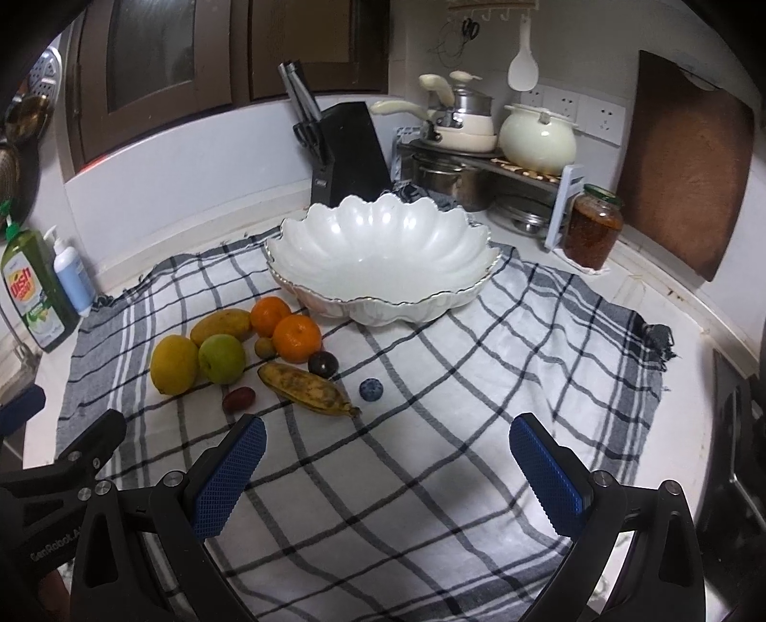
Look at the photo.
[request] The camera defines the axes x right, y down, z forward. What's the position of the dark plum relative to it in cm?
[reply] (-5.7, 3.1, 26.1)
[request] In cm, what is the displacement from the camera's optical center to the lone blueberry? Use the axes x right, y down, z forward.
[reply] (-1.4, 5.2, 25.0)
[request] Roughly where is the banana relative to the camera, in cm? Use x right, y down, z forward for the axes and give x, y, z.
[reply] (-6.6, 4.7, 23.6)
